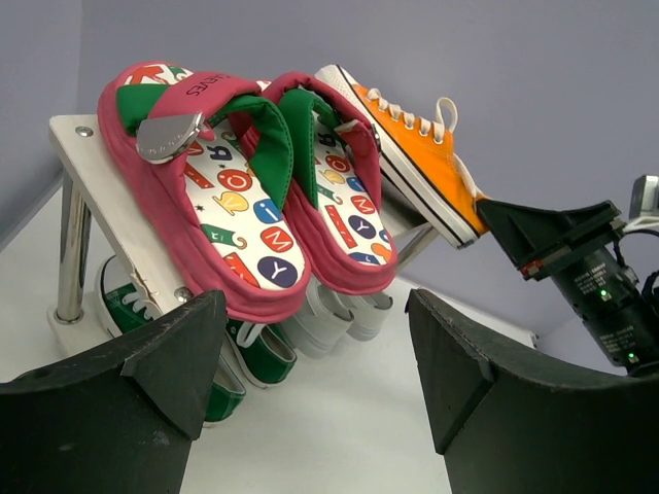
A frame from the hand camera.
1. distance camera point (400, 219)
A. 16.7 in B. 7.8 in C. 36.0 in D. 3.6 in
A
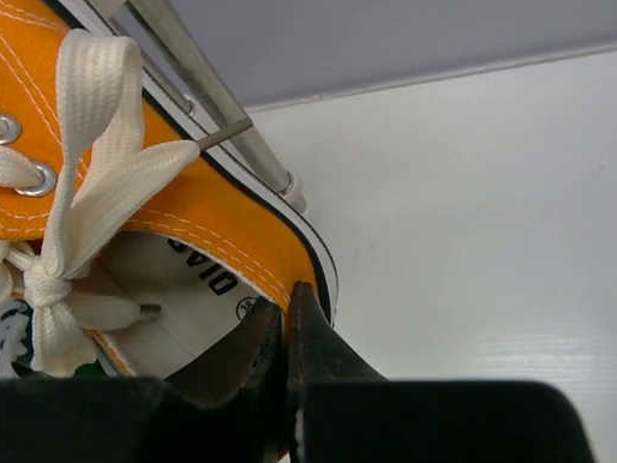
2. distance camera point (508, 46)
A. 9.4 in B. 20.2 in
B
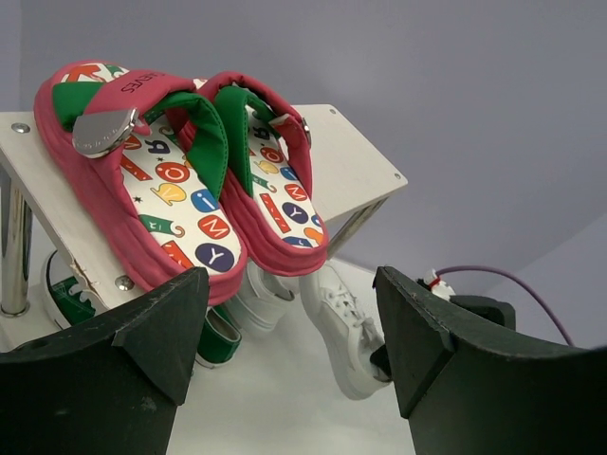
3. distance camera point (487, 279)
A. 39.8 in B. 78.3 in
A
